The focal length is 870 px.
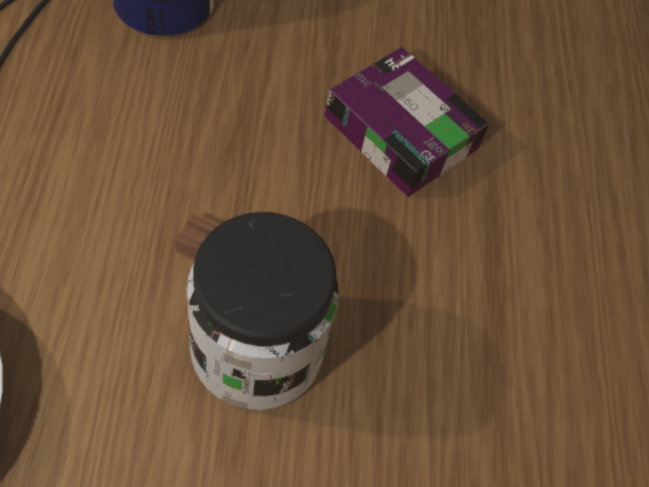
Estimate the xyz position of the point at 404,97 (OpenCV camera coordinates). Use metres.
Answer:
(0.057, -0.104, 0.622)

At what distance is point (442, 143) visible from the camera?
60.4cm

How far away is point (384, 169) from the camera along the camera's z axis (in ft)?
2.029

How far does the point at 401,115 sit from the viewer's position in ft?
2.011

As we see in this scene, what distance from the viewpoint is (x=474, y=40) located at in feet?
2.305

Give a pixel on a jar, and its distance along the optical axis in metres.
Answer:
(260, 309), 0.443 metres

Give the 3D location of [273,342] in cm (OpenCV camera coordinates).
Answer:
(-2.6, 5.0, 44.4)

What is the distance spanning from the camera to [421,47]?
69.3 cm

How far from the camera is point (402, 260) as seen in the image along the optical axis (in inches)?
23.12

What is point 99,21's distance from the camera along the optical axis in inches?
26.41

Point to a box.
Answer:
(404, 120)

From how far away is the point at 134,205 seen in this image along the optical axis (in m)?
0.586
